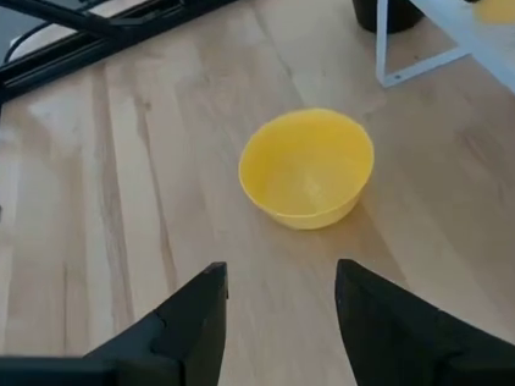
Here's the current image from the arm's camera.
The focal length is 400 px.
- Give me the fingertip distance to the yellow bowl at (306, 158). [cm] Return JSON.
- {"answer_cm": 30.2}
